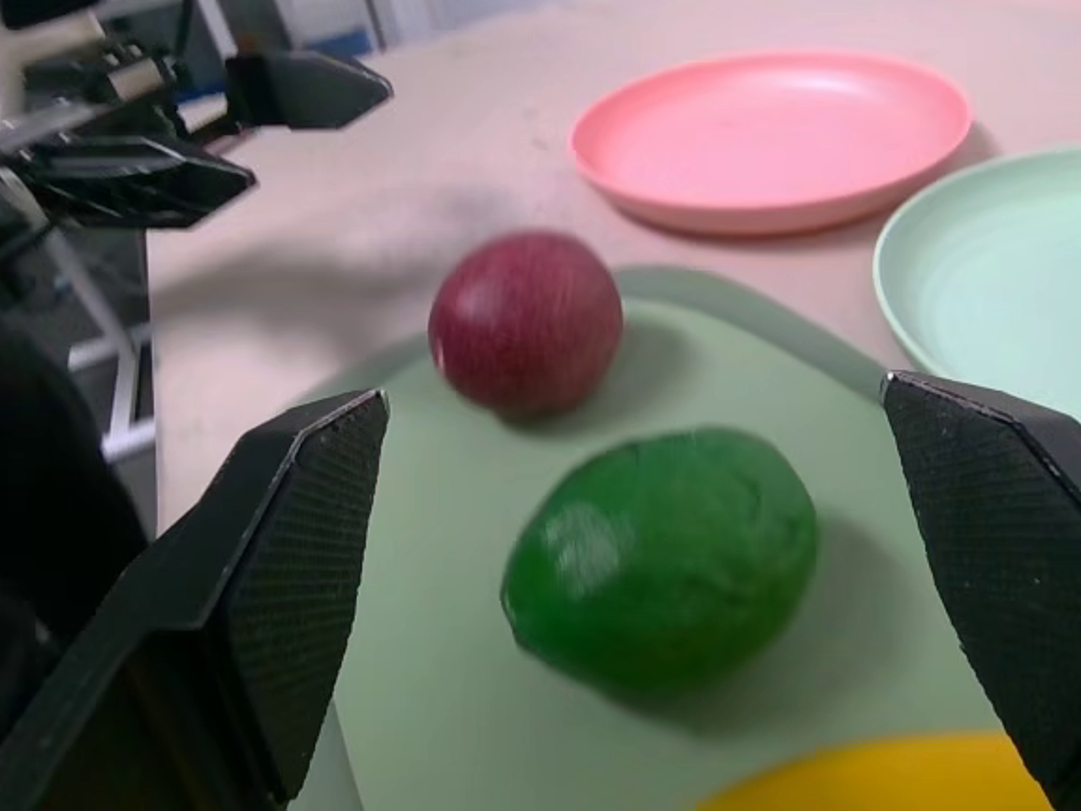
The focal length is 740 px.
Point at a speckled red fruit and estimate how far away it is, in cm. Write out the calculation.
Position in the image: (528, 312)
Edges: (460, 393), (596, 257)
Size in the image = √((596 − 460)² + (393 − 257)²) = 192 px
Actual size ≈ 6.0 cm
Distance = focal length × actual size ÷ size in the image = 740 × 6.0 ÷ 192 = 23.1 cm
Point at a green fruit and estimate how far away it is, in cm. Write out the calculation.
Position in the image: (670, 552)
Edges: (516, 637), (806, 492)
Size in the image = √((806 − 516)² + (637 − 492)²) = 324 px
Actual size ≈ 6.9 cm
Distance = focal length × actual size ÷ size in the image = 740 × 6.9 ÷ 324 = 15.8 cm
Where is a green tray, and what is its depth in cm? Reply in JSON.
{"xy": [473, 472], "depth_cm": 24.0}
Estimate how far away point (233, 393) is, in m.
0.300
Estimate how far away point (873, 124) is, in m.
0.378
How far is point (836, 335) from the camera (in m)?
0.258
